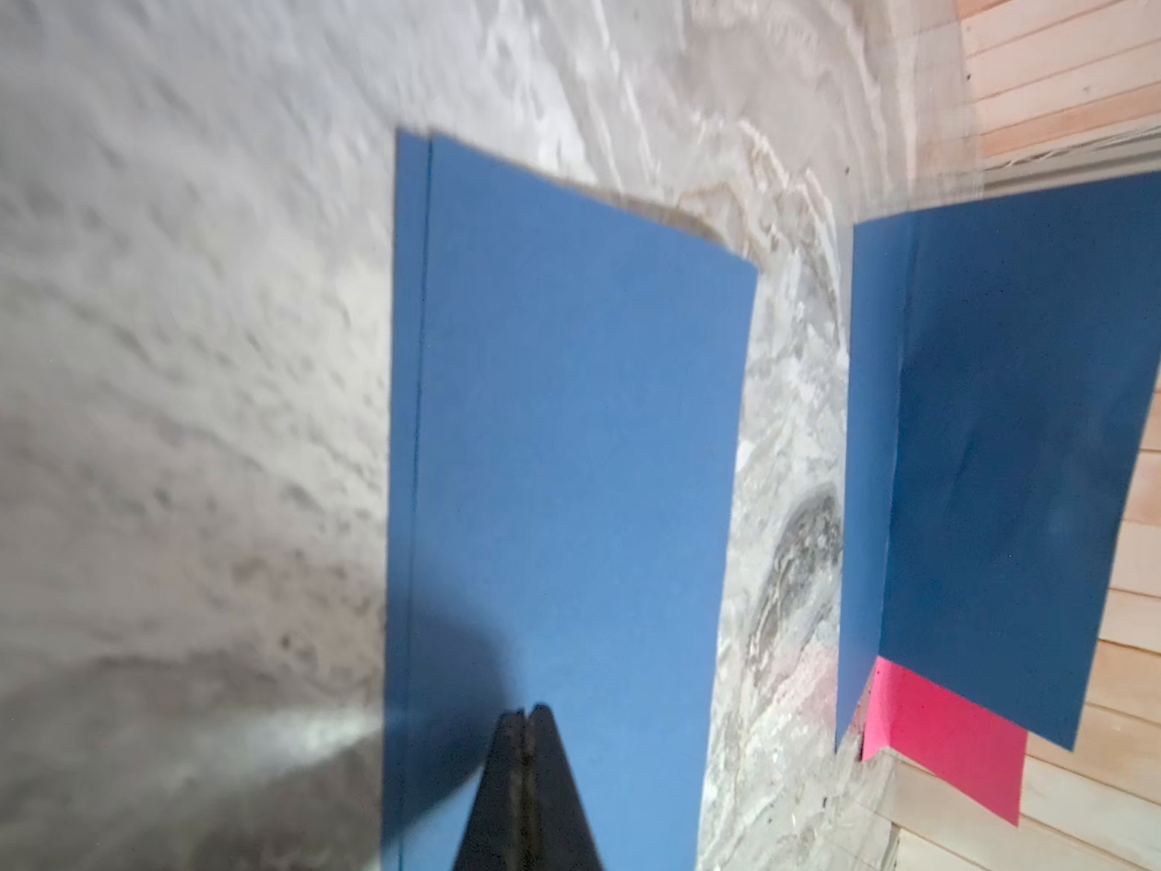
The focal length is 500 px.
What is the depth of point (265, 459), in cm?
6.4
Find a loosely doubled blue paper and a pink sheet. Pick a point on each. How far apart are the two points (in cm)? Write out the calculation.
Loosely doubled blue paper: at (1021, 294), depth ≈ 25.5 cm
Pink sheet: at (931, 724), depth ≈ 39.2 cm
Gap across the image ≈ 28.7 cm
Depth gap = 39.2 - 25.5 = 13.7 cm
Total distance = √(gap across the image² + depth gap²) = √(28.7² + 13.7²) = 31.8 cm
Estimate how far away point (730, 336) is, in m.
0.145
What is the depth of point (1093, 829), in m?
0.517
